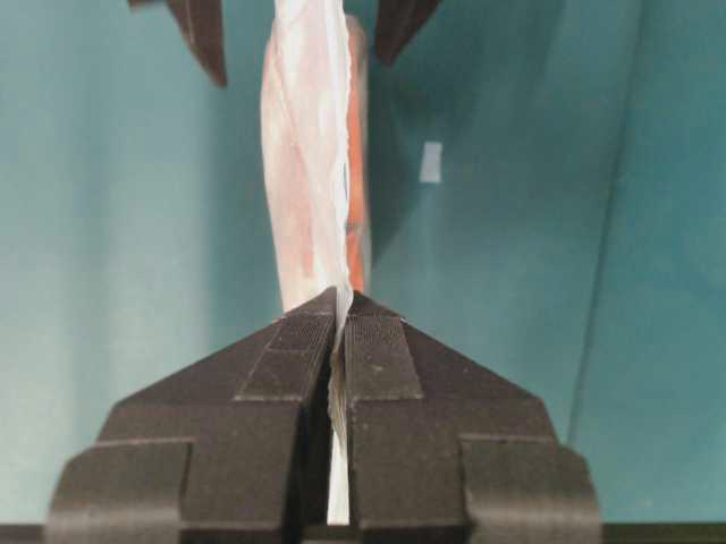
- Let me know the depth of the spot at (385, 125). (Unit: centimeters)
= 33.0
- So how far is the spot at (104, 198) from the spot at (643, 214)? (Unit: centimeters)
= 25.4
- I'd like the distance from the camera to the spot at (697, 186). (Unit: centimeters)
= 35.6
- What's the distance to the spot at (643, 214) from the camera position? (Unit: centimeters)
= 35.9
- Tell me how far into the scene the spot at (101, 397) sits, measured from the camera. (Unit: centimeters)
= 37.0
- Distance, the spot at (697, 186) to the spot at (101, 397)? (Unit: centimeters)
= 31.1
